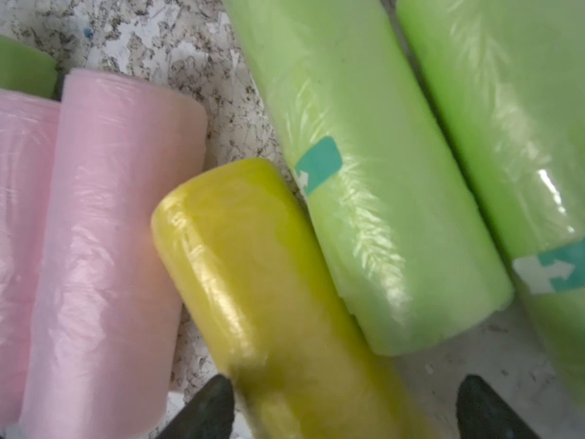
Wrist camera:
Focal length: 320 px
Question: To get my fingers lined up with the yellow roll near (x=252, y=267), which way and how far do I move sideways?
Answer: left by 0.025 metres

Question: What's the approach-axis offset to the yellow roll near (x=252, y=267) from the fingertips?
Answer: 0.016 metres

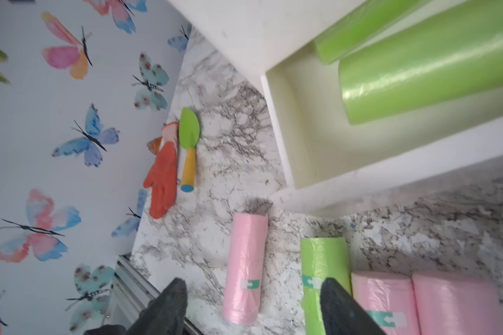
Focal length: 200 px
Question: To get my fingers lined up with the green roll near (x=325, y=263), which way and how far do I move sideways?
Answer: right by 0.078 metres

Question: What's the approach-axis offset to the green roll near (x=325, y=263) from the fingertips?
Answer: 0.085 metres

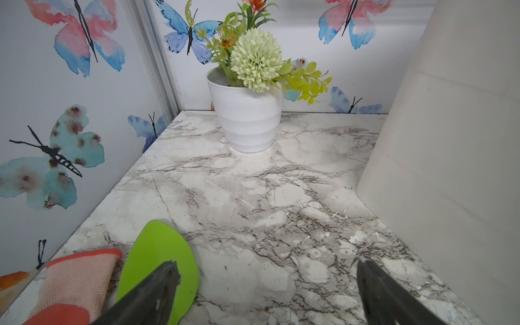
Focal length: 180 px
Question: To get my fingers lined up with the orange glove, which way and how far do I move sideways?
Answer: left by 0.178 metres

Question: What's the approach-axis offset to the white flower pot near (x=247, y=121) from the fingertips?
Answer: 0.214 metres

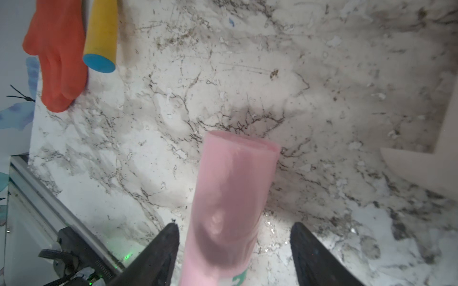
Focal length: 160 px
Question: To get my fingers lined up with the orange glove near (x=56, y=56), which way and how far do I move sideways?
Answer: left by 0.222 metres

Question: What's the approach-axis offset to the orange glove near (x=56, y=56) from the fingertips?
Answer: 0.163 metres

